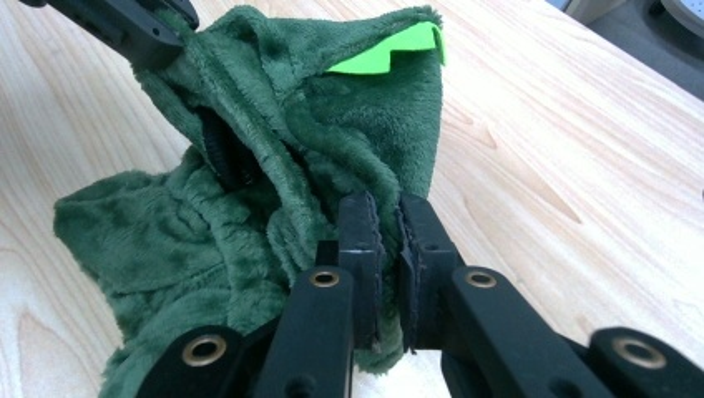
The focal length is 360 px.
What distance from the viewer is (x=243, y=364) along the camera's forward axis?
56 mm

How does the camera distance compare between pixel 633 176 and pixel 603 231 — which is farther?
pixel 633 176

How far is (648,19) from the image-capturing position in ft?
4.59

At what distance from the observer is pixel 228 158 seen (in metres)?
0.17

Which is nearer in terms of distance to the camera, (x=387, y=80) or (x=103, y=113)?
(x=387, y=80)

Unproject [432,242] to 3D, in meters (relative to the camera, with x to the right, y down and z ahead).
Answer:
(0.017, 0.010, 0.077)

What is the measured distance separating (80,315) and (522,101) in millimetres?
315

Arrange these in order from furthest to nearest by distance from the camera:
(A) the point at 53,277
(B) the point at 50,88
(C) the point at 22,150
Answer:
(B) the point at 50,88, (C) the point at 22,150, (A) the point at 53,277

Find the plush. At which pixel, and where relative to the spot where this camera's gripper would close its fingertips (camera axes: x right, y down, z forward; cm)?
(274, 166), offset (-3.4, -1.7, 0.7)

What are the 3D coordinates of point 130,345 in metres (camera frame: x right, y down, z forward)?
(-0.092, 0.062, 0.149)

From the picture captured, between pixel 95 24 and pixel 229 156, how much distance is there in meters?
0.07

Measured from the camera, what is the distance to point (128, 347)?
149 millimetres

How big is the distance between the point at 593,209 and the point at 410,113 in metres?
0.19

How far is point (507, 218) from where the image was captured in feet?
0.74

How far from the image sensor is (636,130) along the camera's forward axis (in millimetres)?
274

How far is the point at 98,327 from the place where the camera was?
175mm

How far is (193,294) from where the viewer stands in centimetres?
16.5

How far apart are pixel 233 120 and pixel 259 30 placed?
0.126 ft
